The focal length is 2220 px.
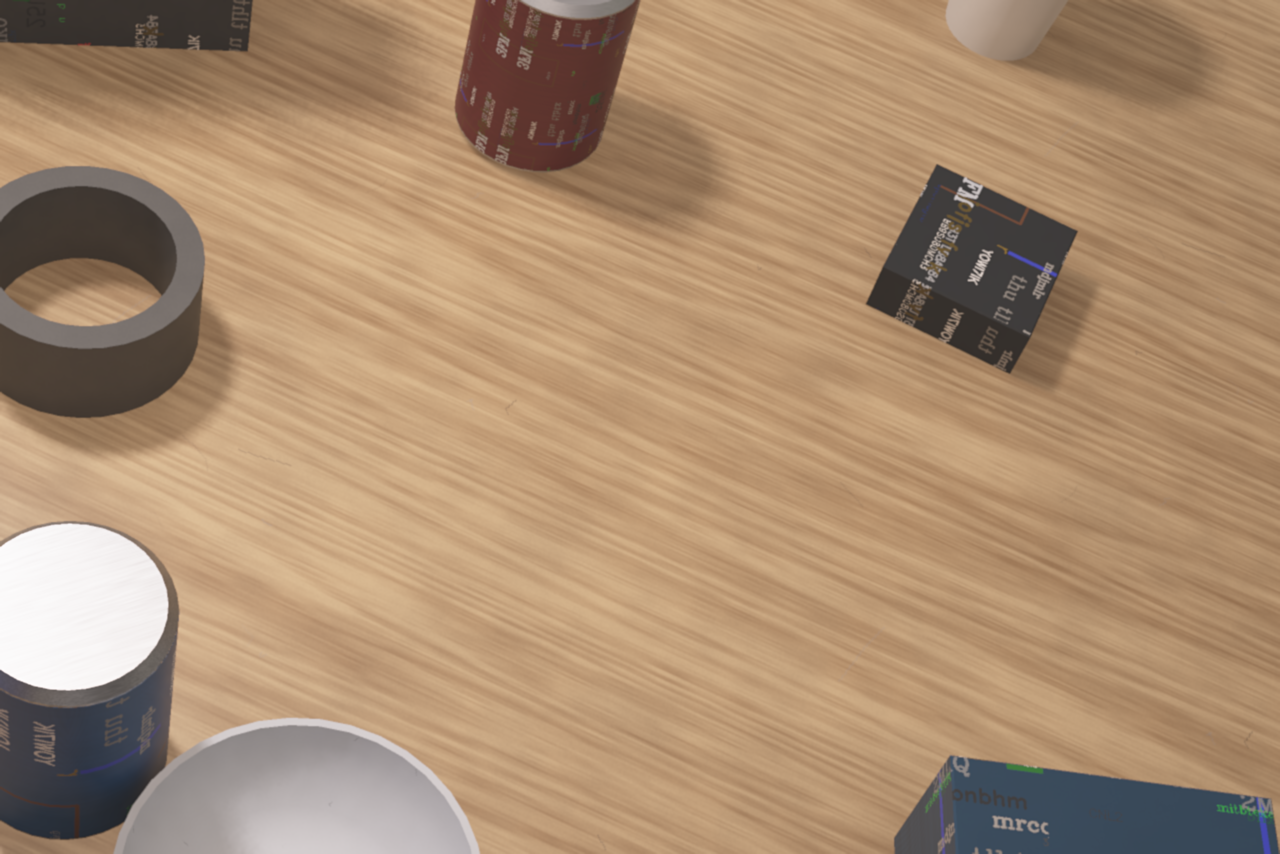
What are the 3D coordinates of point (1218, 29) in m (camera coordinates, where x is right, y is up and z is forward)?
(0.325, 0.223, 1.247)

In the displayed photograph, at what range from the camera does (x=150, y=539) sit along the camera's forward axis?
35.78 inches

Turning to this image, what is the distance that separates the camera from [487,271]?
1.03 m

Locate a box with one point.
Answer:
(972, 268)

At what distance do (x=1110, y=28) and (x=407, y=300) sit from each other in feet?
1.49

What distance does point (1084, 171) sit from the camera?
3.790 feet

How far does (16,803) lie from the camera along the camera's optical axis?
802mm

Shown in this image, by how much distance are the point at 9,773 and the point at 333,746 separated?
0.394 ft

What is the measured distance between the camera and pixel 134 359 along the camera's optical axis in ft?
3.01

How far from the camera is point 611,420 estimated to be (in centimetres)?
99.4

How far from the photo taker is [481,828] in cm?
86.4

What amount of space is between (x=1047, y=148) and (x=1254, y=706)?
0.33 meters

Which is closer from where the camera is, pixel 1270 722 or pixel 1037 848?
pixel 1037 848

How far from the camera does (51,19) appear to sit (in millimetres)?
1043

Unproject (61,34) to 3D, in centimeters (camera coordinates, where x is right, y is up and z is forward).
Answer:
(-27.4, 18.6, 105.2)

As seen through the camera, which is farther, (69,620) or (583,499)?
(583,499)

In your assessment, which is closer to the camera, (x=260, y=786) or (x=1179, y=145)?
(x=260, y=786)

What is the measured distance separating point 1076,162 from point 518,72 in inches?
12.46
